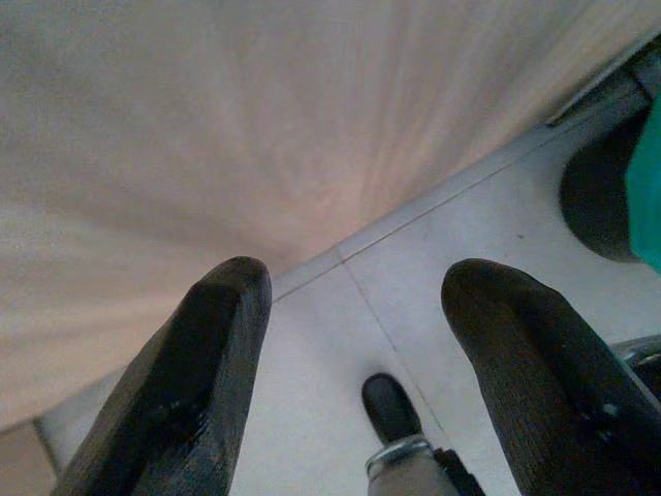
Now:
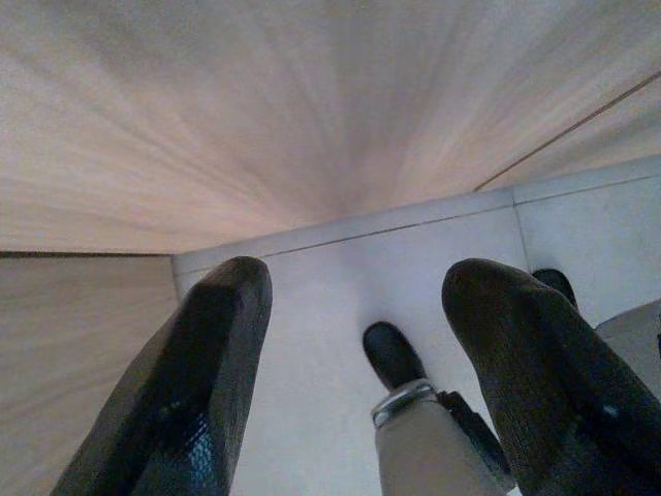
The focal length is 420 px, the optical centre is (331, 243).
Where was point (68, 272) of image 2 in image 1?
out of view
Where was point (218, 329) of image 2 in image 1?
on the gripper
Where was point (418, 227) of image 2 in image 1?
hidden
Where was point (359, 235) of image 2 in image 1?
hidden
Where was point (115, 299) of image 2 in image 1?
out of view
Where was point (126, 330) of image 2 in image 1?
out of view
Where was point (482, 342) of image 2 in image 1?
on the gripper
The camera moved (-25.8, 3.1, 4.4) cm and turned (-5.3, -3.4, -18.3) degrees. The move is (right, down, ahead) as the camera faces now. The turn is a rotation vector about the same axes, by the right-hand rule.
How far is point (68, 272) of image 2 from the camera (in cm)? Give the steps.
In image 1: out of view, so can't triangulate
Estimated depth ≈ 42.6 cm
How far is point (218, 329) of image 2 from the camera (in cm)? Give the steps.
In image 1: it moves with the camera, so can't triangulate
Estimated depth ≈ 6.6 cm
